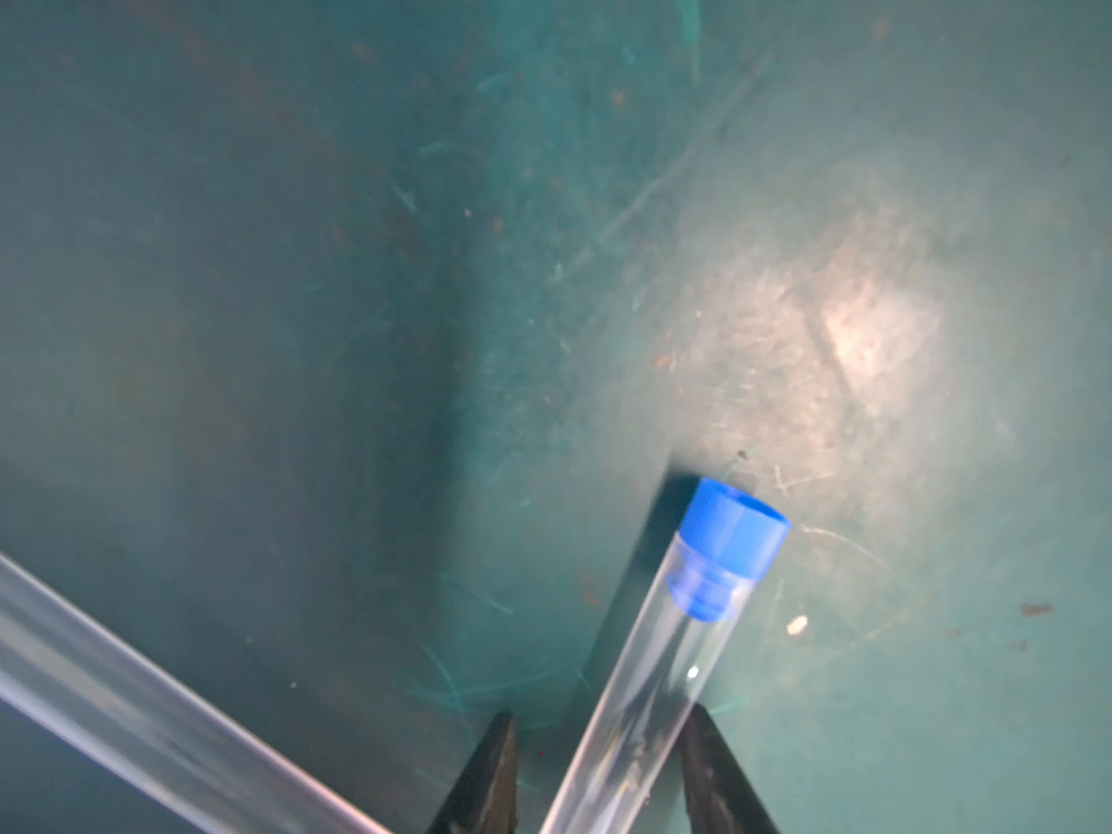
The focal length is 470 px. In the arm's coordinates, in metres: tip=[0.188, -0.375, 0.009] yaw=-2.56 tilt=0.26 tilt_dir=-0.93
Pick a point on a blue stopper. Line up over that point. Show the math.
Blue stopper: at (732, 531)
Where the gripper would land: (604, 701)
Gap right in the picture ≈ 0.022 m
Gap up in the picture ≈ 0.038 m
Picture right, in the arm's axes = (cos(yaw), sin(yaw)) = (cos(-2.56), sin(-2.56)) = (-0.836, -0.549)
Picture up, in the arm's axes = (-sin(yaw), cos(yaw)) = (0.549, -0.836)
Move = gap right * picture right + gap up * picture up = 0.022 * (-0.836, -0.549) + 0.038 * (0.549, -0.836) = (0.002, -0.044) m
Goal = tip + move = (0.188, -0.375) + (0.002, -0.044) = (0.190, -0.419) m
Length of the move = sqrt(0.002^2 + (-0.044)^2) = 0.044 m
Lined up before the move (within 0.02 m)? 0.044 >= 0.02, so no
